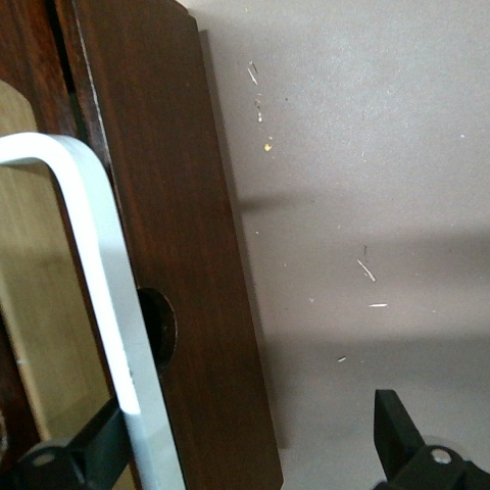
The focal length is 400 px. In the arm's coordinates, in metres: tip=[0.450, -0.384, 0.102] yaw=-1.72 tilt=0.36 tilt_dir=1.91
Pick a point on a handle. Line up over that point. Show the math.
Handle: at (78, 168)
Where the gripper would land: (320, 301)
Gap right in the picture ~ -0.038 m
Gap up in the picture ~ 0.096 m
Picture right, in the arm's axes = (cos(yaw), sin(yaw)) = (cos(-1.72), sin(-1.72)) = (-0.149, -0.989)
Picture up, in the arm's axes = (-sin(yaw), cos(yaw)) = (0.989, -0.149)
Move = gap right * picture right + gap up * picture up = -0.038 * (-0.149, -0.989) + 0.096 * (0.989, -0.149) = (0.101, 0.023) m
Target = tip + move = (0.450, -0.384) + (0.101, 0.023) = (0.551, -0.361) m
Distance to move = sqrt(0.101**2 + 0.023**2) = 0.104 m
Lined up before moving (within 0.02 m)? 0.104 >= 0.02, so no
